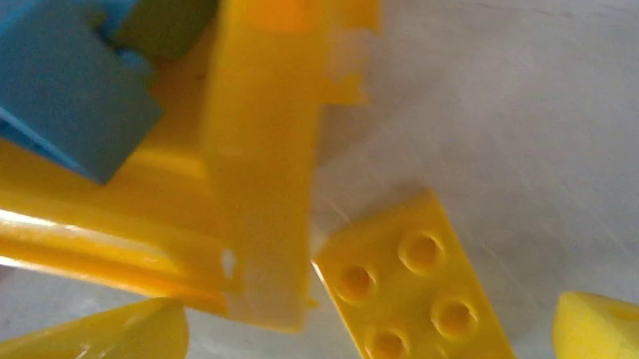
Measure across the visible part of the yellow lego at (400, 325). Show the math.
Physical size ≈ 3.1 cm
Edge pixels: (357, 347), (479, 286)
Apparent size = √((479 − 357)² + (347 − 286)²) = 136 px
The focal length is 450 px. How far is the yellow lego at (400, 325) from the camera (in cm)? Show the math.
Distance from the camera = focal length × physical size ÷ apparent size = 450 × 3.1 ÷ 136 = 10.3 cm
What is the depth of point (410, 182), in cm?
11.8
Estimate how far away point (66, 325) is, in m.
0.08
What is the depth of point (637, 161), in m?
0.11
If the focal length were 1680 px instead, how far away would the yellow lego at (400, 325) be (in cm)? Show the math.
Distance from the camera = focal length × physical size ÷ apparent size = 1680 × 3.1 ÷ 136 = 38.3 cm
